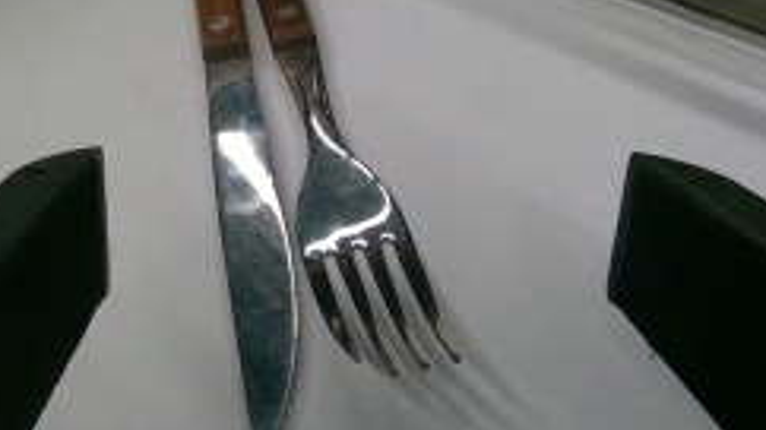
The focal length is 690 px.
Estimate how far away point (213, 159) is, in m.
0.171
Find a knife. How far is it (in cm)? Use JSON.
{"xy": [254, 241], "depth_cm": 15.3}
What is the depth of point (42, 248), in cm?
7.5
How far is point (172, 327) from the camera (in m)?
0.142
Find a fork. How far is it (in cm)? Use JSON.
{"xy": [349, 213], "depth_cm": 15.5}
